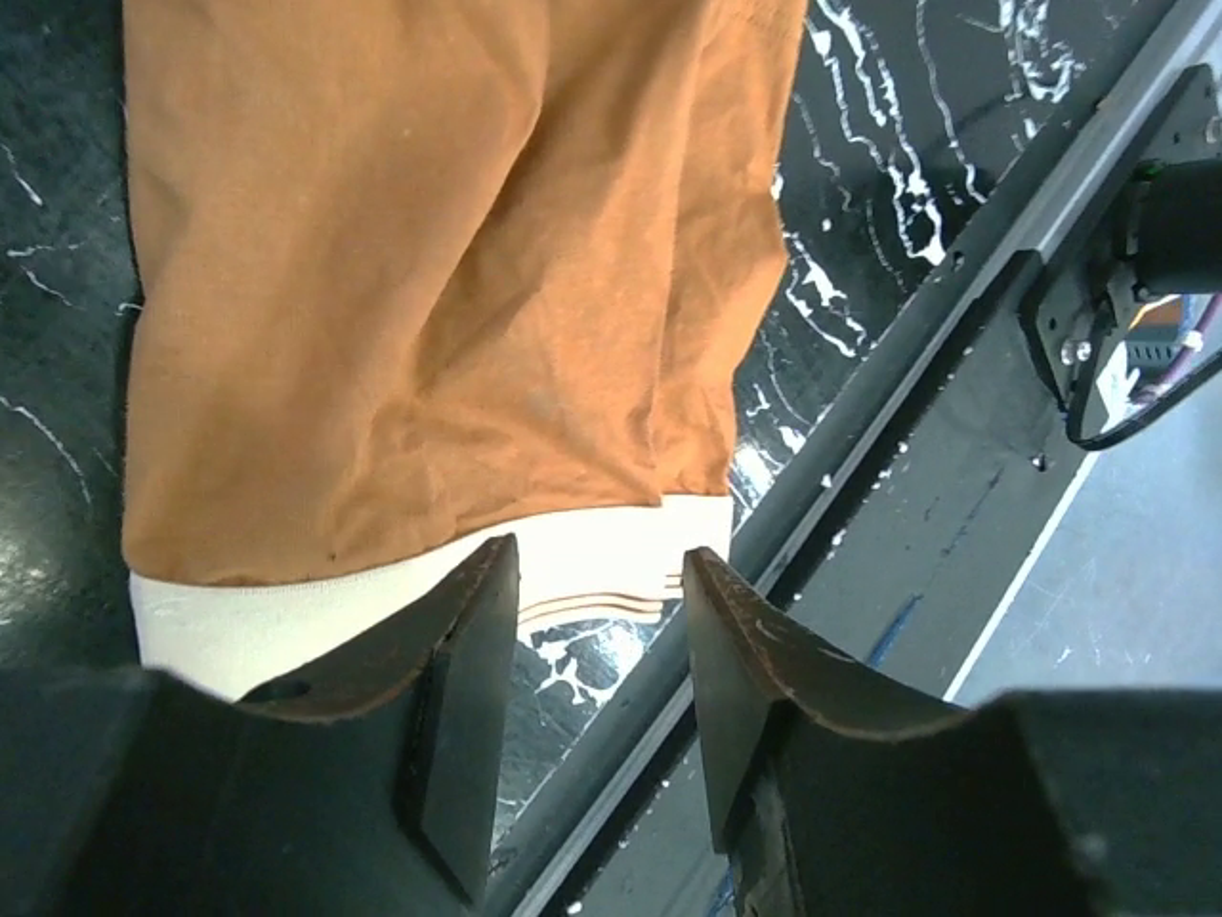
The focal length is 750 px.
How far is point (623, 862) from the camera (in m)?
0.257
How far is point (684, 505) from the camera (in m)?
0.239
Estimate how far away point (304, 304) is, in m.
0.163
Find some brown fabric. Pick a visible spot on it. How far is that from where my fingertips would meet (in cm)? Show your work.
Where the fingertips would meet: at (604, 562), depth ≈ 14.9 cm
Brown fabric: at (461, 253), depth ≈ 16.7 cm
Forward = object depth - fingertip depth = 16.7 - 14.9 = 1.8 cm
Right of the fingertips ≈ -3.2 cm
Down from the fingertips ≈ -6.7 cm
Total distance = √(forward² + right² + down²) = √(1.8² + (-3.2)² + (-6.7)²) = 7.6 cm
